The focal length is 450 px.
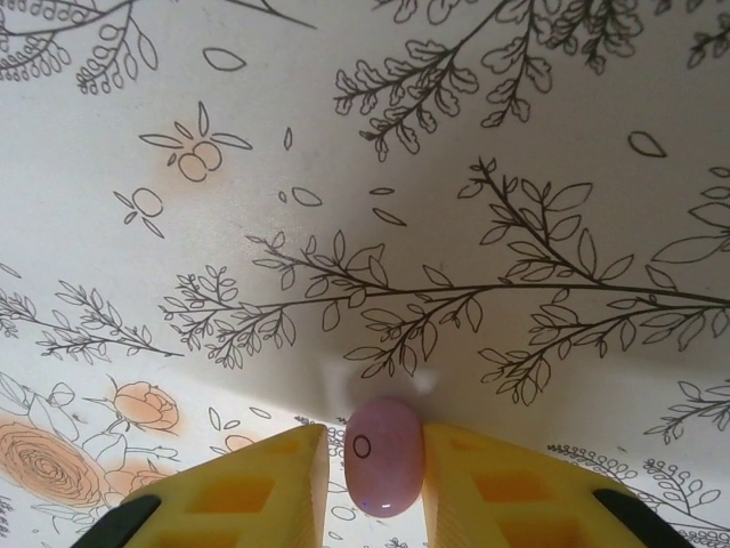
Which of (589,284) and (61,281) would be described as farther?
(61,281)

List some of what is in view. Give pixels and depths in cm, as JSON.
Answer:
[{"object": "floral tabletop", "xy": [479, 171], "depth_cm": 6.6}, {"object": "pink earbud", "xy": [386, 459], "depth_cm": 8.5}, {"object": "table", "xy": [512, 138], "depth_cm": 6.3}]

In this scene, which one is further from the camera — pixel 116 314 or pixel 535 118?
pixel 116 314

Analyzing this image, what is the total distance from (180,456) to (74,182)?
76 millimetres

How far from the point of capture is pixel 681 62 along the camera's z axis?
55 mm

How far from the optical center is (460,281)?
0.08 metres

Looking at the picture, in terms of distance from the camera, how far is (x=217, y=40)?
0.212ft

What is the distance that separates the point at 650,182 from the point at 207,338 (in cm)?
8.5

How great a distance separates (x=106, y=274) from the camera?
92 millimetres

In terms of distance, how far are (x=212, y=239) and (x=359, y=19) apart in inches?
1.78

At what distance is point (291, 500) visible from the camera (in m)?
0.06

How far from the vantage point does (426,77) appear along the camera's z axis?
0.06 meters

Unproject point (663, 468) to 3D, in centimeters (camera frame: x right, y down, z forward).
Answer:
(5.8, 3.8, 8.7)

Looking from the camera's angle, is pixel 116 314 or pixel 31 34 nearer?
pixel 31 34

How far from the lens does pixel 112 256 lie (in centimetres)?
8.9

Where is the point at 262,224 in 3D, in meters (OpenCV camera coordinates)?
(-0.019, -0.009, 0.078)

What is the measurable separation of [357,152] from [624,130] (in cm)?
3.7

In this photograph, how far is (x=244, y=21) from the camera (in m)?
0.06
